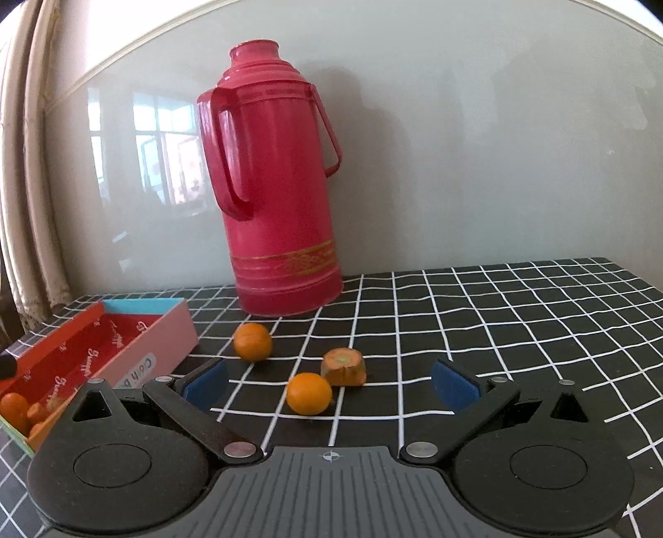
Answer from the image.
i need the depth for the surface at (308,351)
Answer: 297 mm
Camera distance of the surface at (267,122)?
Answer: 303 mm
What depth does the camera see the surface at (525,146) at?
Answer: 384 mm
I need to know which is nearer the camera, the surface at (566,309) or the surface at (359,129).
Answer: The surface at (566,309)
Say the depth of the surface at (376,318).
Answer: 342 mm
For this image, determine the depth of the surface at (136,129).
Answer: 471 mm
